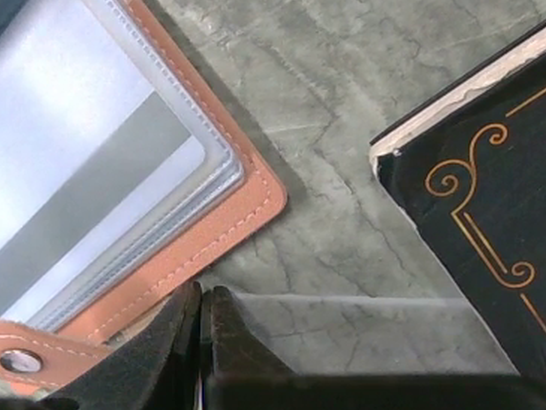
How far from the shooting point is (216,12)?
13.2cm

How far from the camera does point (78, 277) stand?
5.91 inches

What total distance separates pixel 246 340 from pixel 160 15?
7.8 cm

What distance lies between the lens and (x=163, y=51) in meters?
0.14

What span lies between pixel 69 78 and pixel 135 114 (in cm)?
1.8

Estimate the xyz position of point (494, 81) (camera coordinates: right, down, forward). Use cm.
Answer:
(3.9, -2.2, 10.8)

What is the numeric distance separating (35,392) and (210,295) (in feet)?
0.26

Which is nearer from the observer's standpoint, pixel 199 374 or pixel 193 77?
pixel 199 374

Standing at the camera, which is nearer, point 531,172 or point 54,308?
point 531,172

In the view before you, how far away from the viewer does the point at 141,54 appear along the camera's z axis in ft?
0.44

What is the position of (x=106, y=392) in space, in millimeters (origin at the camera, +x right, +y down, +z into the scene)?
(-23, 26, 78)

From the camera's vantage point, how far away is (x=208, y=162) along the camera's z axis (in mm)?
137

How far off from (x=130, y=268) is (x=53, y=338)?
2.7 centimetres

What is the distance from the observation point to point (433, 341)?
14.3cm

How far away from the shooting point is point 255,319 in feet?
0.49

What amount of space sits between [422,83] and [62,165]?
0.09 metres

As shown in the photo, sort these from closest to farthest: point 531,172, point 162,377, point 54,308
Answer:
point 162,377 < point 531,172 < point 54,308

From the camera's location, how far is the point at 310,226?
0.464 feet

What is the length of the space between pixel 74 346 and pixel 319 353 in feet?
0.20

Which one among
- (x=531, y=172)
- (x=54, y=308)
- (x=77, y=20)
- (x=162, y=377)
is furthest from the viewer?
(x=54, y=308)

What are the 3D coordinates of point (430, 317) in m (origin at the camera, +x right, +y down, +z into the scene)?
(0.037, 0.027, 0.141)

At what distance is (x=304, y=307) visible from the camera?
14.7cm
